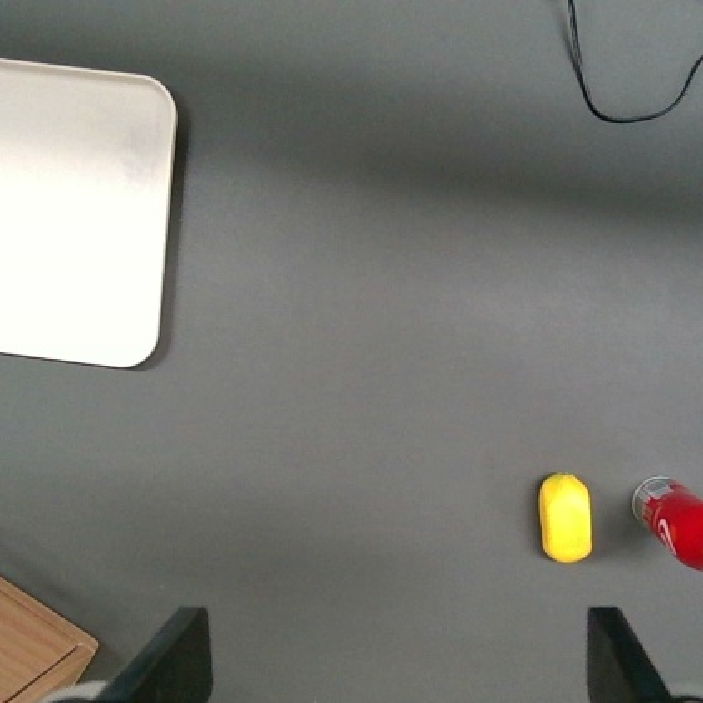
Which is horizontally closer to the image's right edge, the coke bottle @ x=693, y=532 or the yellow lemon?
the coke bottle

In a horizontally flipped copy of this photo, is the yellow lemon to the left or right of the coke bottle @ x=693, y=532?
right

